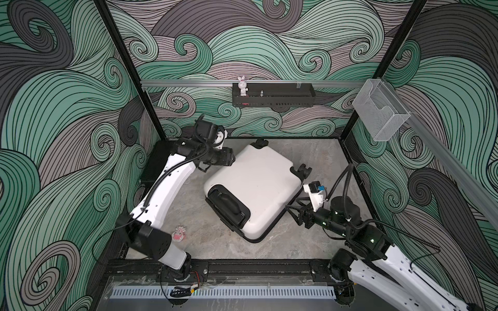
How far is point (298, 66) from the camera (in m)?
0.925
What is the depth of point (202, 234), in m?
0.845
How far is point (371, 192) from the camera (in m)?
1.008
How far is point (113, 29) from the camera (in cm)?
77.5
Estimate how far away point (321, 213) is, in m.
0.595
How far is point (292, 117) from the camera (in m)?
1.165
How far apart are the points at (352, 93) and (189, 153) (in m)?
0.965
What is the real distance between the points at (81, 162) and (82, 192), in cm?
10.7
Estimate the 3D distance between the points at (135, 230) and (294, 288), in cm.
61.2
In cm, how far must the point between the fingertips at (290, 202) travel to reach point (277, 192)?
6.7
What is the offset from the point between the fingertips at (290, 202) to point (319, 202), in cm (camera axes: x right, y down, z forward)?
7.3, -2.5, -8.8
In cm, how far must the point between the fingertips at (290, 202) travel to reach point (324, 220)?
14.0
